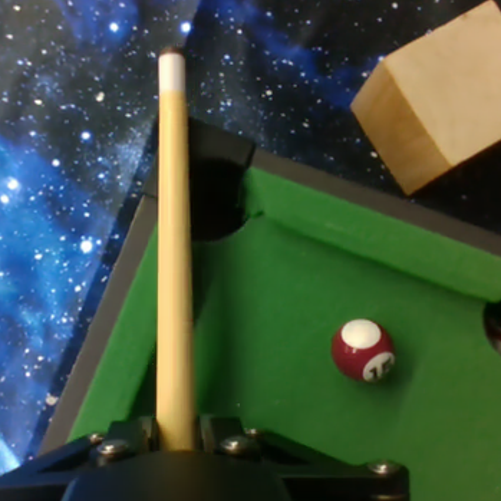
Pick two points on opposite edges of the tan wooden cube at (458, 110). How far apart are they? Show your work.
Physical span ≈ 5.7 cm
Edge pixels: (417, 39), (483, 151)
Span in pixels = √((483 - 417)² + (151 - 39)²) = 130 px
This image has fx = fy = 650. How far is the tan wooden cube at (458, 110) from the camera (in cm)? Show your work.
Distance = focal length · physical span / span in pixels = 650 · 5.7 / 130 = 28.5 cm
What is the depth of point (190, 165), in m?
0.270
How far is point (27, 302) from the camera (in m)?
0.330
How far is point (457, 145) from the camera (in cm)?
28.0
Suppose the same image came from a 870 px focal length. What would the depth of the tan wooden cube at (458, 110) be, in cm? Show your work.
Distance = focal length · physical span / span in pixels = 870 · 5.7 / 130 = 38.1 cm
